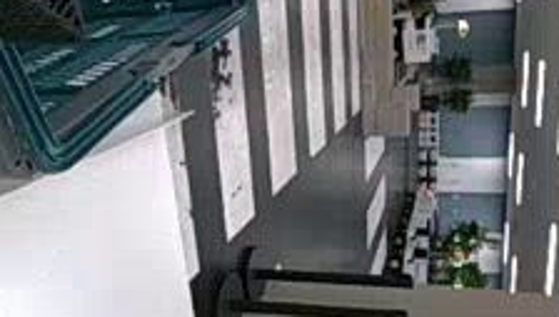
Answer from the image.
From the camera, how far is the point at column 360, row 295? The camera is 3.22 meters from the point at column 360, row 295.
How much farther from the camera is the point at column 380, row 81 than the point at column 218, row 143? That's about 4.51 meters.
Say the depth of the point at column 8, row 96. I'd estimate 0.21 meters.
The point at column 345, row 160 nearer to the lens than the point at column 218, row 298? no
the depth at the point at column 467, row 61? That's 13.98 meters.
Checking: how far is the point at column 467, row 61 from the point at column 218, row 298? They're about 12.91 meters apart.
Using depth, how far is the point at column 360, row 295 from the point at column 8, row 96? 3.18 meters or so.
